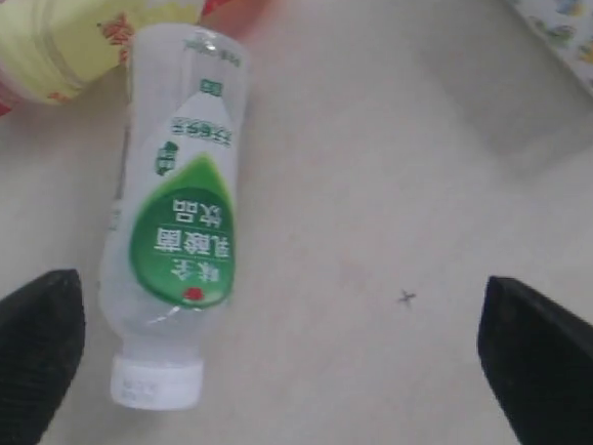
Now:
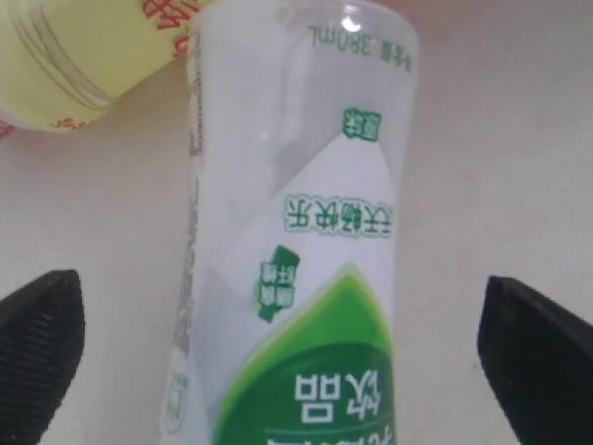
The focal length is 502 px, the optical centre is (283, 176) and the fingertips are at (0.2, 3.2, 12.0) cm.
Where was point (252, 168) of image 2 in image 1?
[156, 105]
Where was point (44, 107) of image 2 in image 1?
[43, 85]
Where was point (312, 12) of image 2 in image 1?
[186, 33]
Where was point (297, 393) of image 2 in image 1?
[174, 207]
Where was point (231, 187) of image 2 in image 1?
[146, 114]
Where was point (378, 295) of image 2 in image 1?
[220, 171]
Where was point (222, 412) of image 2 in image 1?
[137, 219]
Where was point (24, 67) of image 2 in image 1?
[35, 61]
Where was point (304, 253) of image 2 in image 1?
[181, 145]
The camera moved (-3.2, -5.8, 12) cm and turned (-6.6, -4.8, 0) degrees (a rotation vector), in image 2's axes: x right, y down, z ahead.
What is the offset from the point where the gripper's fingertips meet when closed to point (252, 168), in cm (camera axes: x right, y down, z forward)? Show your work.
Match in image 1: (156, 105)
Lens distortion: small
Without the rotation = (156, 105) rotated by (6.6, 4.8, 0) degrees = (198, 47)
Shift in y = 47 - 168 = -121 px
Pixels from centre = 47 - 176 = -129 px
Depth = (focal length * move down - pixels from centre * move ahead) / shift = (502 * (-5.8) - (-129) * 12) / (-121) = (-2911.6 - (-1548)) / (-121) = -1363.6 / (-121) = 11.3 cm
Right of the camera = (x - centre x) * depth / focal length = (252 - 283) * 11.3 / 502 = -0.7 cm
Down from the camera = (y - centre y) * depth / focal length = (168 - 176) * 11.3 / 502 = -0.2 cm
Offset = (right, down, depth) - fingertips = (-0.7, -0.2, 11.3) - (0.2, 3.2, 12.0) = (-0.9, -3.4, -0.7) cm
Would the fingertips close on that exact spot? no
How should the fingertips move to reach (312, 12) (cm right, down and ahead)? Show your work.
Match in image 1: (186, 33)
Lens distortion: small
Without the rotation = (186, 33) rotated by (6.6, 4.8, 0) degrees = (226, -30)
Shift in x = 226 - 312 = -86 px
Pixels from centre = 226 - 283 = -57 px
Depth = (focal length * move right - pixels from centre * move ahead) / shift = (502 * (-3.2) - (-57) * 12) / (-86) = (-1606.4 - (-684)) / (-86) = -922.4 / (-86) = 10.7 cm
Right of the camera = (x - centre x) * depth / focal length = (312 - 283) * 10.7 / 502 = 0.6 cm
Down from the camera = (y - centre y) * depth / focal length = (12 - 176) * 10.7 / 502 = -3.5 cm
Offset = (right, down, depth) - fingertips = (0.6, -3.5, 10.7) - (0.2, 3.2, 12.0) = (0.4, -6.7, -1.3) cm
Would the fingertips close on that exact spot? no
